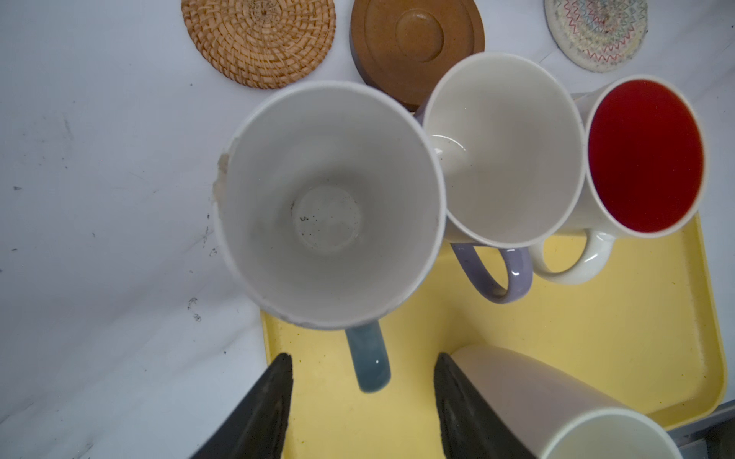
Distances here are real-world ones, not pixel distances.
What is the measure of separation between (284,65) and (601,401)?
9.95 inches

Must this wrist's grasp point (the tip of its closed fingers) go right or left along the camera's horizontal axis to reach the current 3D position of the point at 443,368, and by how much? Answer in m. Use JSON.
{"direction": "right", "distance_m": 0.027}

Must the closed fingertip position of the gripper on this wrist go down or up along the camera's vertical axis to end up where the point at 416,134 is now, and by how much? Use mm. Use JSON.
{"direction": "up", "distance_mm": 82}

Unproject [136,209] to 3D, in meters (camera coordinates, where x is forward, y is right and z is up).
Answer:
(0.175, -0.155, 0.009)

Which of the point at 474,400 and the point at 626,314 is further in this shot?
the point at 626,314

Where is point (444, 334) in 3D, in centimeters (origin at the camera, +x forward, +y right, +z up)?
(20.3, 6.3, -8.2)

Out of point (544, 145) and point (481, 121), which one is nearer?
point (544, 145)

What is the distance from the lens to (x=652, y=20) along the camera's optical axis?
0.252m

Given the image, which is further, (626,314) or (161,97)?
(626,314)

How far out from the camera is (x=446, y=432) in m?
0.083

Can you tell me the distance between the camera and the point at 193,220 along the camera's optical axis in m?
0.181

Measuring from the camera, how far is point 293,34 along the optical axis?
192 mm

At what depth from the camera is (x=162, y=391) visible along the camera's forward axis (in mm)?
173

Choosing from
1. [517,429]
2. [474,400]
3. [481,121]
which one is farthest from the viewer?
[481,121]

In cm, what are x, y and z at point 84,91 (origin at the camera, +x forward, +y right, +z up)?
(17.4, -18.9, 8.3)

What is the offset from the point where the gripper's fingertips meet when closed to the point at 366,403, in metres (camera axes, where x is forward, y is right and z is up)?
(0.097, 0.002, -0.074)

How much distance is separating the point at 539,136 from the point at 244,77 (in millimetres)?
195

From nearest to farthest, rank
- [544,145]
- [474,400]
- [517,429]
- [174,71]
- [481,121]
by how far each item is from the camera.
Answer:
[474,400] < [517,429] < [544,145] < [481,121] < [174,71]

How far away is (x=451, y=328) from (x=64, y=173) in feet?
0.952

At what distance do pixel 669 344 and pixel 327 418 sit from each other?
1.015 feet

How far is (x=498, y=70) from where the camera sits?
0.127 metres

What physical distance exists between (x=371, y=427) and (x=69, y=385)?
20.1 centimetres

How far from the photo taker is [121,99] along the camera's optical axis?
177 millimetres

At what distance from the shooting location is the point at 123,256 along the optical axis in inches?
6.81

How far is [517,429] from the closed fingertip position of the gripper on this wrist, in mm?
79

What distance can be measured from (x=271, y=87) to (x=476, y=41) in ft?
0.544

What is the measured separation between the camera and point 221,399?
178mm
